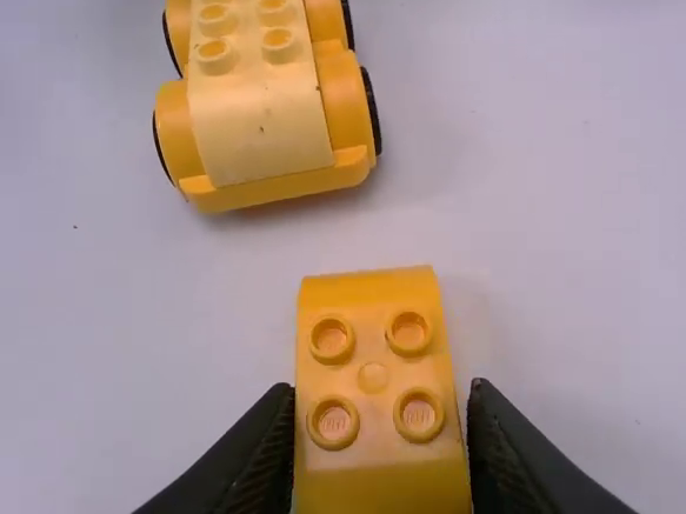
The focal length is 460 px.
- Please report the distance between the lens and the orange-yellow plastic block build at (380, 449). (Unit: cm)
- 8.3 cm
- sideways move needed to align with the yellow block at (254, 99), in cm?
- Left by 3.1 cm
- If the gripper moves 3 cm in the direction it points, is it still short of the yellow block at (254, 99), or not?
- Yes
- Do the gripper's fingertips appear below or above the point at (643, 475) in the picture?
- Above
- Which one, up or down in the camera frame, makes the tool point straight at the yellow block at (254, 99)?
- Up
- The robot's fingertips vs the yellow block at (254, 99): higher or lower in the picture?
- Lower
